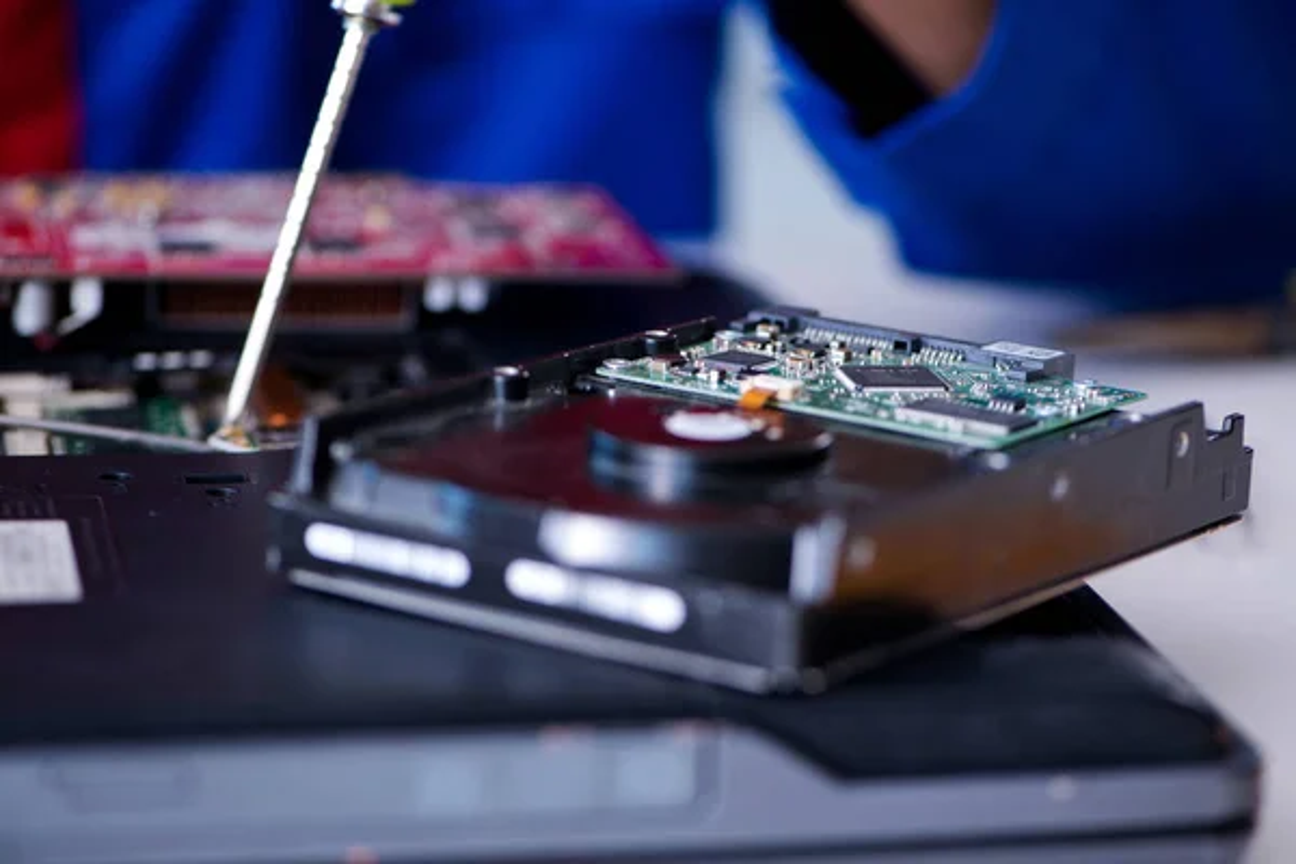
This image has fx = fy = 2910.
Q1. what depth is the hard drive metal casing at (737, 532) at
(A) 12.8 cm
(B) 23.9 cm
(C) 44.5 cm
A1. (C) 44.5 cm

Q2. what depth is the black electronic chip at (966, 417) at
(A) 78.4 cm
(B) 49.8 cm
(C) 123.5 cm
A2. (B) 49.8 cm

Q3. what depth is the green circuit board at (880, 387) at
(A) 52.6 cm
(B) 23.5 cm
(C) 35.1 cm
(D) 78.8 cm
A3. (A) 52.6 cm

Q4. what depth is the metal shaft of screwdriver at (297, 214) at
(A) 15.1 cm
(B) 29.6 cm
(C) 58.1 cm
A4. (C) 58.1 cm

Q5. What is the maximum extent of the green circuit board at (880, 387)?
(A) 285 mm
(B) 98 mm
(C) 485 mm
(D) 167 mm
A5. (B) 98 mm

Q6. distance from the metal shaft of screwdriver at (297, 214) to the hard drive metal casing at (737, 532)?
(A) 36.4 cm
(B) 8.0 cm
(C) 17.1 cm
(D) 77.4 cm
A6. (C) 17.1 cm

